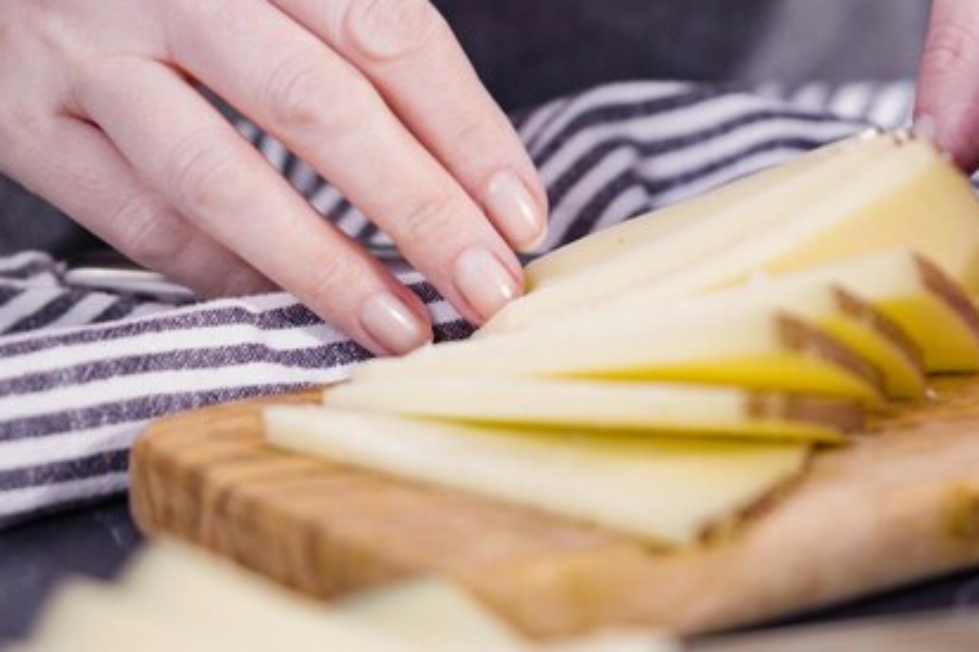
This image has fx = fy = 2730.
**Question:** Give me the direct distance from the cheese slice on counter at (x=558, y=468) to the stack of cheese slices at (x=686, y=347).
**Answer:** I'd say 3.3 cm.

